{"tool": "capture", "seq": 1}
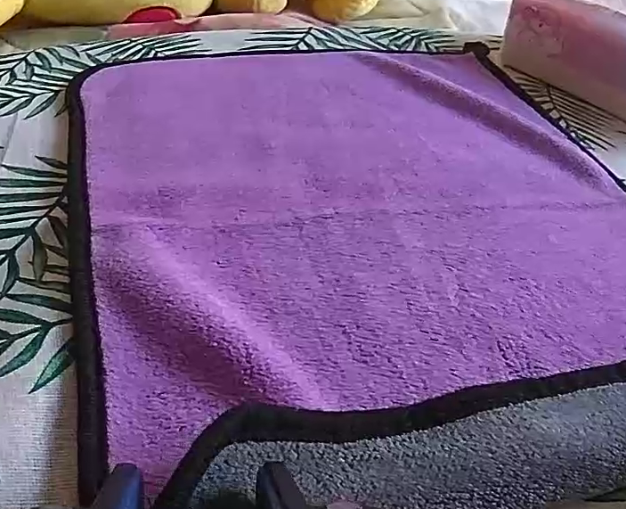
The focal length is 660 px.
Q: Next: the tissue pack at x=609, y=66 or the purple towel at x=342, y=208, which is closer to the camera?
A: purple towel
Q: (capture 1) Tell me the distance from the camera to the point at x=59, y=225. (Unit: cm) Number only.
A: 25.1
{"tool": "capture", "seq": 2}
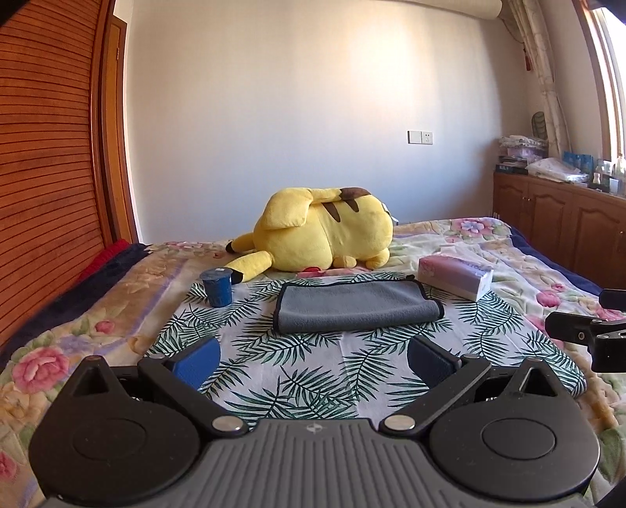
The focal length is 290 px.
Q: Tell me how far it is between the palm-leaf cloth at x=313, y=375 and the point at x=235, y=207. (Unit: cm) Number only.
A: 149.2
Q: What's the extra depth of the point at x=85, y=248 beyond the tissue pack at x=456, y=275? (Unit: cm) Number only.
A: 11.0
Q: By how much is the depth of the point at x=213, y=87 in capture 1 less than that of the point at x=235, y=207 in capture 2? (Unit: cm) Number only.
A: 131.8
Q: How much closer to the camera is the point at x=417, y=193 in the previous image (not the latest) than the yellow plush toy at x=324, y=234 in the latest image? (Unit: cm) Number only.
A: 44.6
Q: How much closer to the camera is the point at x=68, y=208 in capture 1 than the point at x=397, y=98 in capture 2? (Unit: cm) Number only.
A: 122.1
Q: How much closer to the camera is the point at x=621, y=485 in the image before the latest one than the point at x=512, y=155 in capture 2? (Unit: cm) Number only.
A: 125.4
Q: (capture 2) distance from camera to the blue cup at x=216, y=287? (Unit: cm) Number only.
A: 52.7
